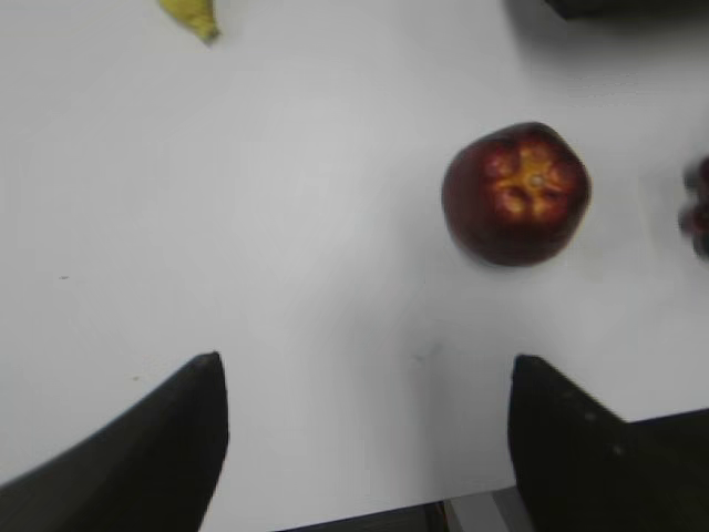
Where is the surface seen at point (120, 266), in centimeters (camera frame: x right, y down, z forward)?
(-13.7, 0.9, 31.5)

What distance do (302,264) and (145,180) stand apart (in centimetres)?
10.1

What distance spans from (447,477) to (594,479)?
25.2cm

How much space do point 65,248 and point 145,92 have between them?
101 millimetres

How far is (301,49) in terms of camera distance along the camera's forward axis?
0.29 meters

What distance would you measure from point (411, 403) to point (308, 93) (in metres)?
0.18

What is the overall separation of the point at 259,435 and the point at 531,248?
18.8 centimetres

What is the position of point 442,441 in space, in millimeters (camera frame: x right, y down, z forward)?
(48, 108, 310)

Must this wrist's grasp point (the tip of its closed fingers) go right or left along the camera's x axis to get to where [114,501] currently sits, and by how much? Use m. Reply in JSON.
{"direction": "left", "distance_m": 0.034}

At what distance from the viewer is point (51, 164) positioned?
0.31 m

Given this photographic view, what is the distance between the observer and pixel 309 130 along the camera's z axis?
0.30m

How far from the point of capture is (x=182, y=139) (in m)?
0.30

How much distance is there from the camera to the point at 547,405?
3.82 inches

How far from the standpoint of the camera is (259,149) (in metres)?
0.30

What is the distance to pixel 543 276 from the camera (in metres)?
0.30

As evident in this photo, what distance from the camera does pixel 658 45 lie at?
280 mm

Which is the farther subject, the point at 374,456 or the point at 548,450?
the point at 374,456

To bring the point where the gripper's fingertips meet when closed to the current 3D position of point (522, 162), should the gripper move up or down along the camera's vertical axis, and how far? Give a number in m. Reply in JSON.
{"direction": "up", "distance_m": 0.071}

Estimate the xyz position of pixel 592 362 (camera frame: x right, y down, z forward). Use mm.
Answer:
(128, 61, 299)

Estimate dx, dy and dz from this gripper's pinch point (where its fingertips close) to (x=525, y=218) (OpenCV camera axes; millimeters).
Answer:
(71, -46, 118)

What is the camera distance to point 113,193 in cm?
31.2

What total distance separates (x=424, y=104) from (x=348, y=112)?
1.63 inches

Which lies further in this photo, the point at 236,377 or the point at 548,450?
the point at 236,377

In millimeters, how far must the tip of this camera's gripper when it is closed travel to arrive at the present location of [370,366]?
192
